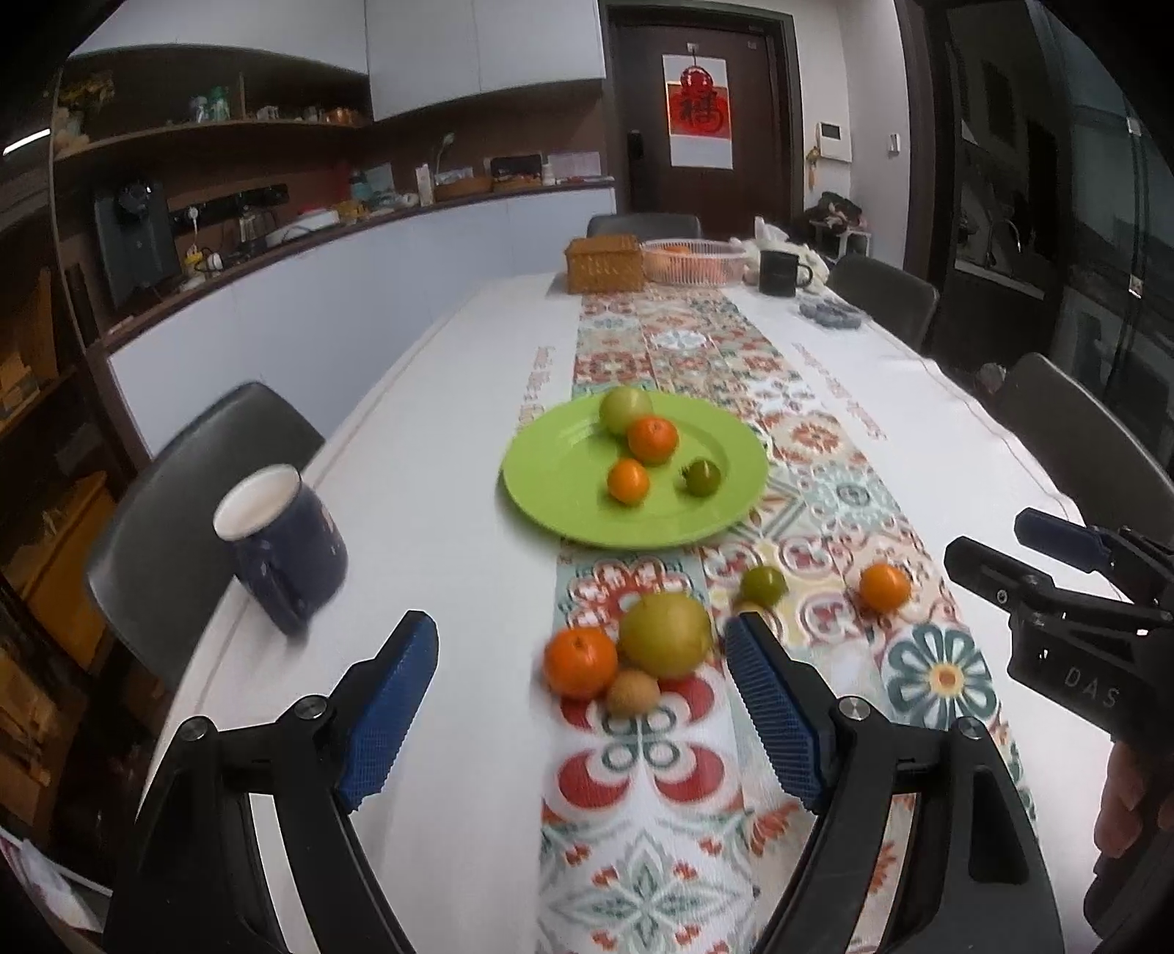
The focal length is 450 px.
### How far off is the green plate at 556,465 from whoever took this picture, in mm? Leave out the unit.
392

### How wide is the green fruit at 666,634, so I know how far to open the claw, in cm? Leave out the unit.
4.8

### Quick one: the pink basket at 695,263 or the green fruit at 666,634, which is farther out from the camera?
pink basket

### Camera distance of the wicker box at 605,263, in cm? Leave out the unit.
83.3

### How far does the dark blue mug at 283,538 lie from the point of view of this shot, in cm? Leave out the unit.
25.1

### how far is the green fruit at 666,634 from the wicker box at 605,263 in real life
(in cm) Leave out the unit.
82.7

